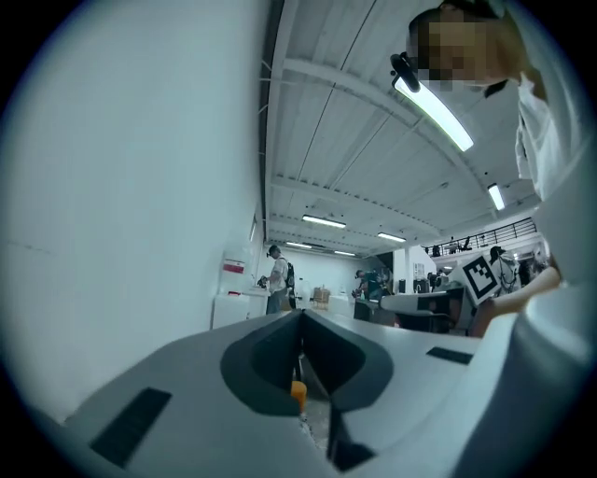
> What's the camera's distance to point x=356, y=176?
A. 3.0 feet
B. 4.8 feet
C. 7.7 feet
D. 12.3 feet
C
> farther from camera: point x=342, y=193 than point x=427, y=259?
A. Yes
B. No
B
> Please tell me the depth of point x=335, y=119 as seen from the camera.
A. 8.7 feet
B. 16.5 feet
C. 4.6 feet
C
